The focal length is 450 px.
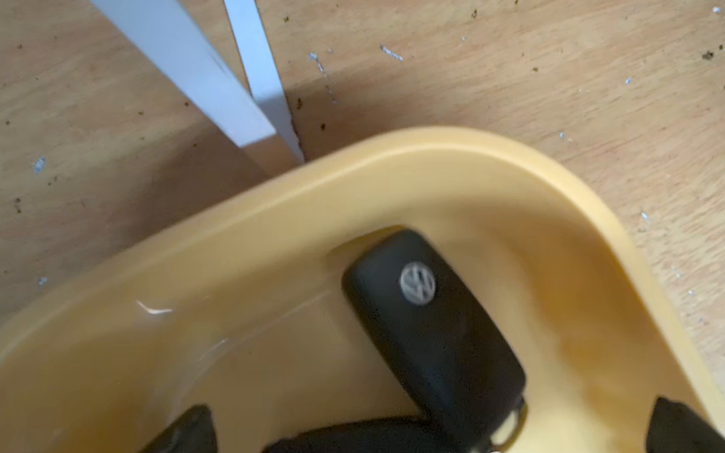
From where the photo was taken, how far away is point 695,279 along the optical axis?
0.15 meters

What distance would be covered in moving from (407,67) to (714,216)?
13.1 cm

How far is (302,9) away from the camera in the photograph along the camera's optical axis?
18.4 cm

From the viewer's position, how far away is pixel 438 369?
13.1 cm

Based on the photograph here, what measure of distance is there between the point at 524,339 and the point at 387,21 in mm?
128

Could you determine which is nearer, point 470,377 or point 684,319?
point 470,377

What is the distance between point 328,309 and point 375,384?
0.092 feet

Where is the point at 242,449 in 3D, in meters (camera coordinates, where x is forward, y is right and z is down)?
(0.160, -0.036, 0.065)

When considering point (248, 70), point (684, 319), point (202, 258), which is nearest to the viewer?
point (202, 258)

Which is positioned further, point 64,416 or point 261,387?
point 261,387

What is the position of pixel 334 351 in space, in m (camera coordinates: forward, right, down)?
(0.161, -0.008, 0.038)

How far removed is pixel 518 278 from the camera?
6.15 inches

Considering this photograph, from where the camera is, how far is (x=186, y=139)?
18.0 centimetres

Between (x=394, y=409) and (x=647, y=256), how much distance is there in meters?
0.10

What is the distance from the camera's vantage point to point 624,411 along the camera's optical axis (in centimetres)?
12.4

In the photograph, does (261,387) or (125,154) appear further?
(125,154)

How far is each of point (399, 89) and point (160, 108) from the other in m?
0.09

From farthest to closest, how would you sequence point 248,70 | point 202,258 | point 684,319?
point 248,70 > point 684,319 > point 202,258

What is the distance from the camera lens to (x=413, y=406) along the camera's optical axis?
154 mm

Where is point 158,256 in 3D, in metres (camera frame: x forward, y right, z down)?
(0.108, -0.044, 0.005)

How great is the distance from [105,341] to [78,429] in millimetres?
26

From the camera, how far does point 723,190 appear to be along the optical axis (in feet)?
0.51

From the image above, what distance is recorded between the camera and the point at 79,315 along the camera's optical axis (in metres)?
0.11
